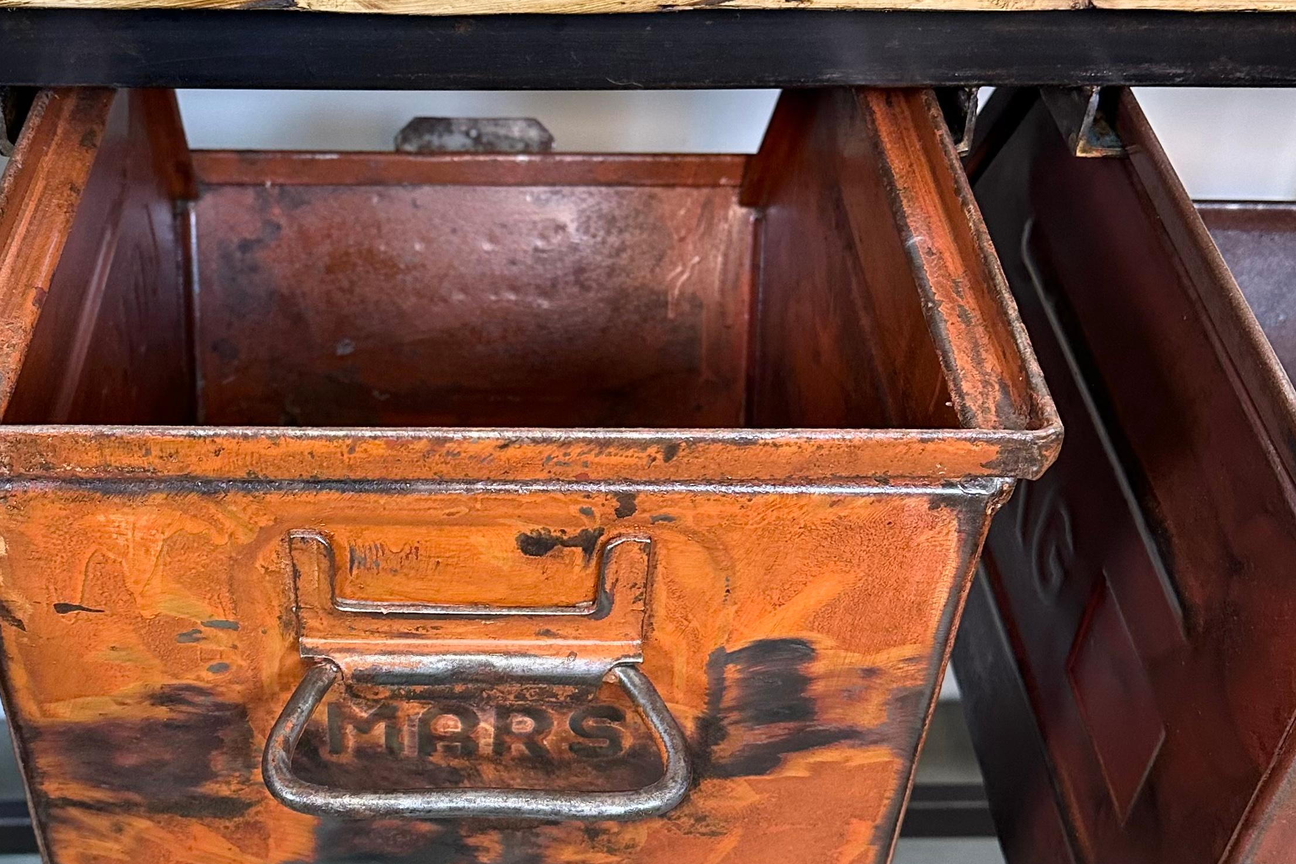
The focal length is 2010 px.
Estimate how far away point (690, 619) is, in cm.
54.7
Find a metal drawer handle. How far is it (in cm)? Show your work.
Location: (482, 794)
Endpoints: (264, 765), (687, 773)
Size in pixels = sqrt((687 - 264)**2 + (773 - 765)**2) = 423 px
Real size ~ 11.7 cm
Depth = focal length * real size / size in pixels = 2010 * 11.7 / 423 = 55.6 cm
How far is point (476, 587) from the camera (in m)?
0.541
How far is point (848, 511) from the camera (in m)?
0.523
